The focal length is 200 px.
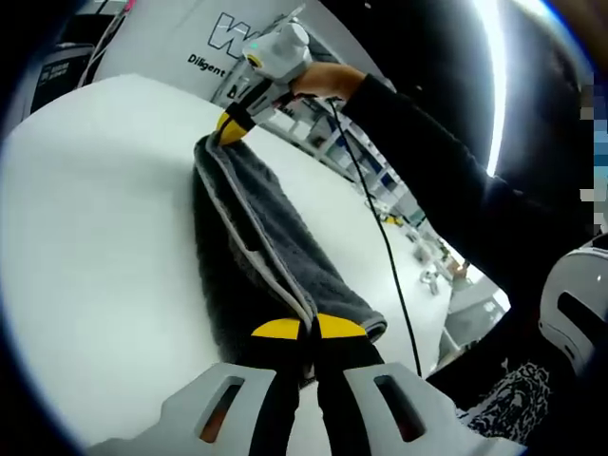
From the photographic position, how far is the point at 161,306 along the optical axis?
0.111 m

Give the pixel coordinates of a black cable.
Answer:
(380,227)

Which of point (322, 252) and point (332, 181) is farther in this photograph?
point (332, 181)

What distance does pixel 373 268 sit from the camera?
0.460 m

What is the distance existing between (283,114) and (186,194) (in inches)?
98.37

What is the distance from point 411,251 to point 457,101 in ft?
8.886

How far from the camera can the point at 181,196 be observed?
213 millimetres

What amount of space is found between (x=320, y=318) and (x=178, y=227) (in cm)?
16.8

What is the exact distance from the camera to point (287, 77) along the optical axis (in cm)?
20.6

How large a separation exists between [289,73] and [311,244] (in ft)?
0.747

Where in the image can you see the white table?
(95, 210)

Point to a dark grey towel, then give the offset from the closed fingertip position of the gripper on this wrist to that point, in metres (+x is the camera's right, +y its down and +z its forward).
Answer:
[248,242], offset (-0.040, -0.039, 0.016)

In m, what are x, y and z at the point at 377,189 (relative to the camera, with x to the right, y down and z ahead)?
(1.491, -0.793, 4.082)

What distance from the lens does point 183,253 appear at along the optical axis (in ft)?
0.531

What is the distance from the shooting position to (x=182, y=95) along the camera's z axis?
56.3 centimetres

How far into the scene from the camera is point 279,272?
123mm

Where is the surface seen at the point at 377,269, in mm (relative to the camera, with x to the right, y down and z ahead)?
(172, 104, 470)

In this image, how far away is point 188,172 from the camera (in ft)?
0.842

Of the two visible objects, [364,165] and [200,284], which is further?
[364,165]

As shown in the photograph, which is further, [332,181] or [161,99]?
[332,181]
